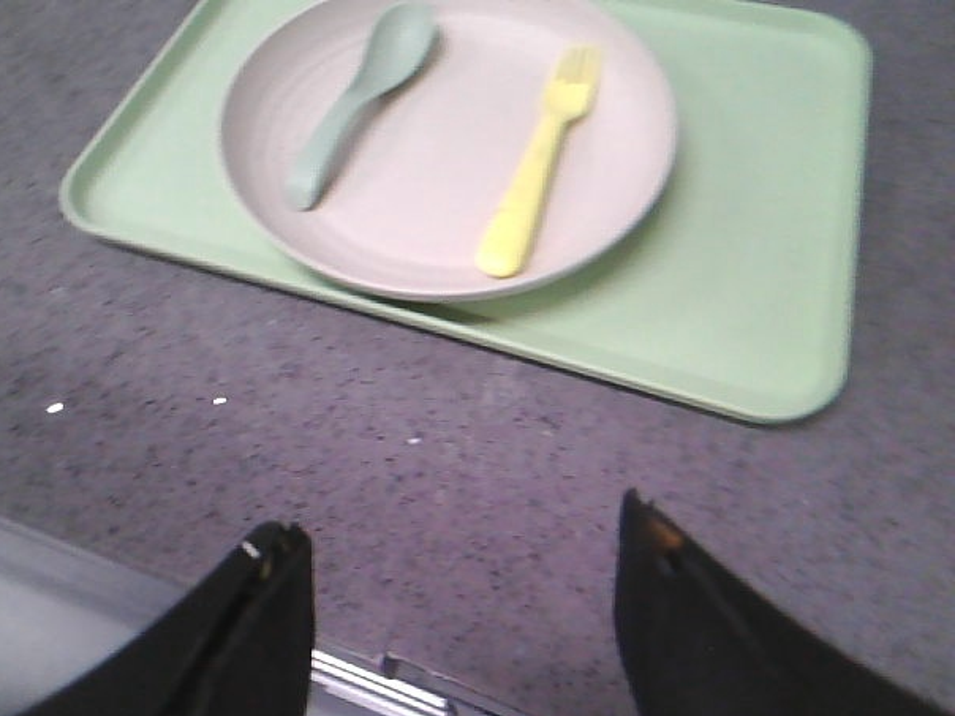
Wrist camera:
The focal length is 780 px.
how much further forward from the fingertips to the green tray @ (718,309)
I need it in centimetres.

approximately 24.2cm

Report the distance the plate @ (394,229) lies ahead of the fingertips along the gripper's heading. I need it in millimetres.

approximately 285mm

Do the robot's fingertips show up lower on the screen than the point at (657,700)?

no

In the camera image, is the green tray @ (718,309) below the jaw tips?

no

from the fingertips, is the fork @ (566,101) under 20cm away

no

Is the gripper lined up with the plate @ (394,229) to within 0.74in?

no

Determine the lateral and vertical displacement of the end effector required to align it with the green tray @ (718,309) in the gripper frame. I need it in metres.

0.119m to the right, then 0.031m down

